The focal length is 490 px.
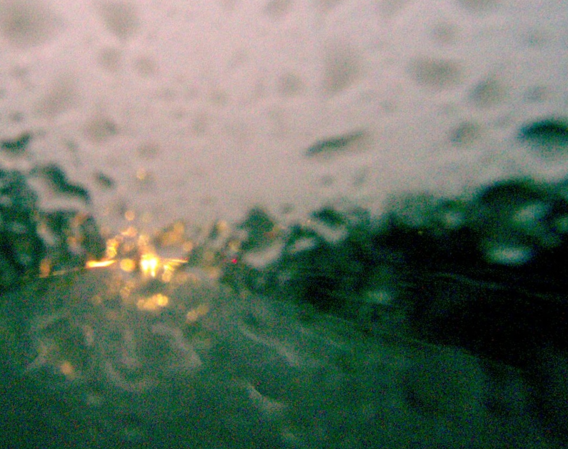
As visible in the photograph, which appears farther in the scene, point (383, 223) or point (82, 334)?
point (383, 223)

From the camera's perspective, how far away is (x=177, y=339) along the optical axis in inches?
397

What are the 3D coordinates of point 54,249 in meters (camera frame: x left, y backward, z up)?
(29.20, -58.68, -2.97)

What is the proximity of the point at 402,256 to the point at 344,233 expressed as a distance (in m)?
16.8

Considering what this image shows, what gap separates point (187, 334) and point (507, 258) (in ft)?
83.8

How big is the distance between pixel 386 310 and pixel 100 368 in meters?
8.79

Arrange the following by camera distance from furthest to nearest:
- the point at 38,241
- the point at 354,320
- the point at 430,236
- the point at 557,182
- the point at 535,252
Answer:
1. the point at 38,241
2. the point at 430,236
3. the point at 557,182
4. the point at 535,252
5. the point at 354,320

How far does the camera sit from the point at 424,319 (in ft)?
43.4

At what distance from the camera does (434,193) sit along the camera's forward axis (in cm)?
4597

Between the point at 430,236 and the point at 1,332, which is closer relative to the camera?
the point at 1,332

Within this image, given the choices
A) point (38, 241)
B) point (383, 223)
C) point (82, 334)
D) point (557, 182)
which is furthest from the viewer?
point (38, 241)

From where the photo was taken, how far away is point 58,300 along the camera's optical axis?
18.2 m

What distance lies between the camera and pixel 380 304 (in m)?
13.0

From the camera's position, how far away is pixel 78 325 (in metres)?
11.7

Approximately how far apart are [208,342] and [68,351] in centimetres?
286

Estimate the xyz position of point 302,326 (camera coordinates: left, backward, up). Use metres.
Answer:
(-0.35, -12.49, -2.45)

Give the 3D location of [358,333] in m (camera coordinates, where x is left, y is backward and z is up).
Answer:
(-1.45, -11.53, -2.36)

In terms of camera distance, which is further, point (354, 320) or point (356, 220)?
point (356, 220)

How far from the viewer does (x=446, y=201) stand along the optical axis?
41346 mm

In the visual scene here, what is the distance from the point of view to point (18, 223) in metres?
54.0

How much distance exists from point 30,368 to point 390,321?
808 cm

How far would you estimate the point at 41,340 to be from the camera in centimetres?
925

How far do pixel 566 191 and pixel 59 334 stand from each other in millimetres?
28224
